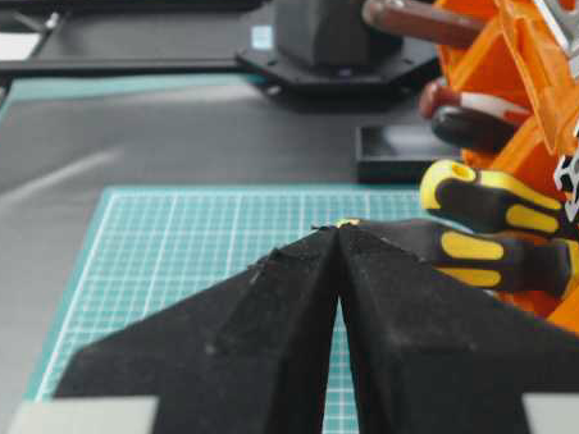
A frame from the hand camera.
what depth is point (x=437, y=41) at
No need to be exact.
19 inches

distance from camera to point (x=347, y=268)? No need to be exact.
5 inches

Looking at this photo, what's the depth of point (x=77, y=110)? No need to be exact.
28 inches

distance from camera to point (x=214, y=419)? No need to be exact.
3 inches

